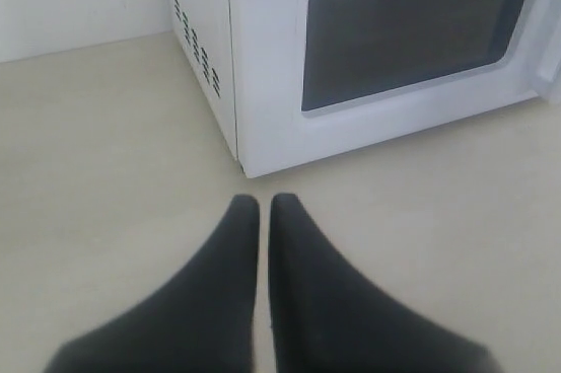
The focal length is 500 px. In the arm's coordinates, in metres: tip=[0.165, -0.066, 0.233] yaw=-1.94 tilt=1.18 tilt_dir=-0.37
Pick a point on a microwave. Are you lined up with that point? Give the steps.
Microwave: pixel (344, 23)
Spot straight below the gripper: below the image
Error right in the image ≈ 0.055 m
Error up in the image ≈ 0.260 m
Image right, in the arm's axes = (cos(yaw), sin(yaw)) = (cos(-1.94), sin(-1.94)) = (-0.361, -0.933)
Image up, in the arm's axes = (-sin(yaw), cos(yaw)) = (0.933, -0.361)
Move = error right × image right + error up × image up = 0.055 × (-0.361, -0.933) + 0.260 × (0.933, -0.361) = (0.223, -0.145) m
Goal = tip + move = (0.165, -0.066) + (0.223, -0.145) = (0.388, -0.211) m
Distance to move = √(0.223² + (-0.145)²) = 0.266 m
Lined up (within 0.02 m)? 0.266 ≥ 0.02, so no
